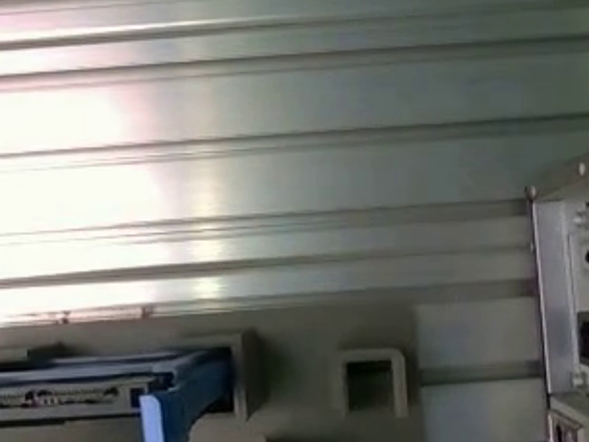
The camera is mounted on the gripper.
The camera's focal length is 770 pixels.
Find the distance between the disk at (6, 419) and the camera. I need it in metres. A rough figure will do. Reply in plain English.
The disk at (6, 419) sits 0.22 m from the camera.
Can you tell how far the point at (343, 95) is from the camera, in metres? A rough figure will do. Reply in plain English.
The depth of the point at (343, 95) is 0.38 m.
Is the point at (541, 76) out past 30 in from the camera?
No.
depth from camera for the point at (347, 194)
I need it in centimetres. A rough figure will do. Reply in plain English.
The point at (347, 194) appears at a camera distance of 38 cm.
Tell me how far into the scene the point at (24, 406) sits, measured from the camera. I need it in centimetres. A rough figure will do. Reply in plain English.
The camera sees the point at (24, 406) at a depth of 22 cm.
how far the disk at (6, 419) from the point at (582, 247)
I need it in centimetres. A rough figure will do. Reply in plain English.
The estimated distance from the point at (582, 247) to the disk at (6, 419) is 25 cm.
